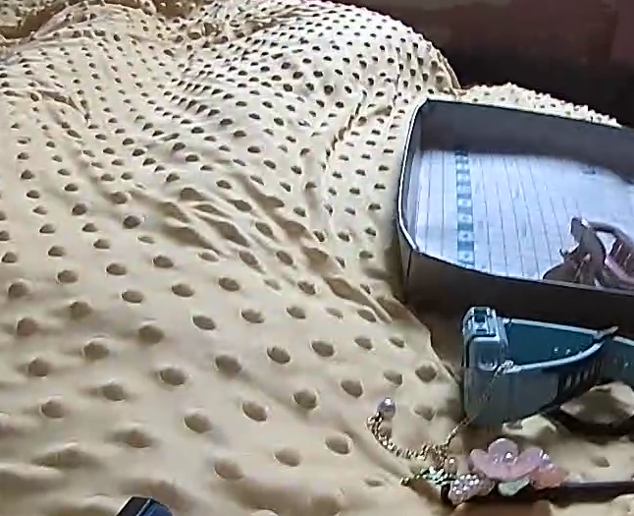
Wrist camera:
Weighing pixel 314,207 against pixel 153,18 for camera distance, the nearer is pixel 314,207.
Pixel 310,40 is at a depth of 58.3 centimeters.
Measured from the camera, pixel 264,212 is 32.6 centimeters away.
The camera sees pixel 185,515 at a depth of 15.9 centimeters.
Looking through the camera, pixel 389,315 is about 29.0 centimeters away.
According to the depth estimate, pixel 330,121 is 46.8 centimeters from the camera.
